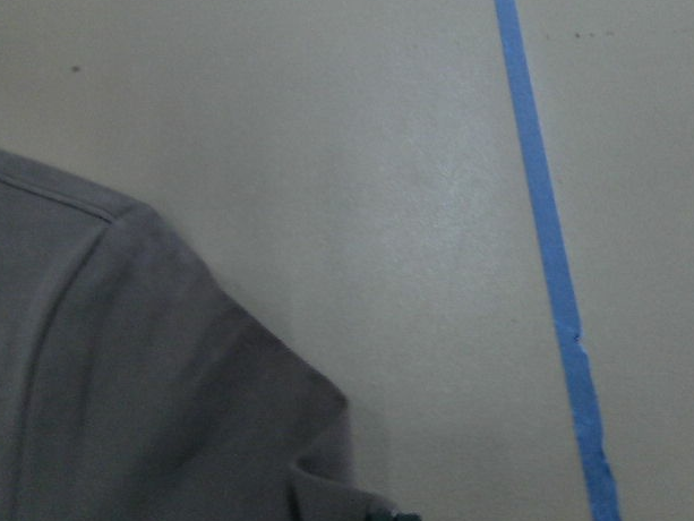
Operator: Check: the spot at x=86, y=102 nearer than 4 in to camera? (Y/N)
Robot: N
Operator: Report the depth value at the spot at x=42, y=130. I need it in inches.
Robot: Roughly 9.9 in from the viewpoint.
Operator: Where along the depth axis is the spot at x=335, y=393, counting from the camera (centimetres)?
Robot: Roughly 19.6 cm from the viewpoint.
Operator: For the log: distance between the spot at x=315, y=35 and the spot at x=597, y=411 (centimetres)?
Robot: Straight line: 21.3 cm.
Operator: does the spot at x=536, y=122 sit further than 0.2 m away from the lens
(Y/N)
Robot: Y
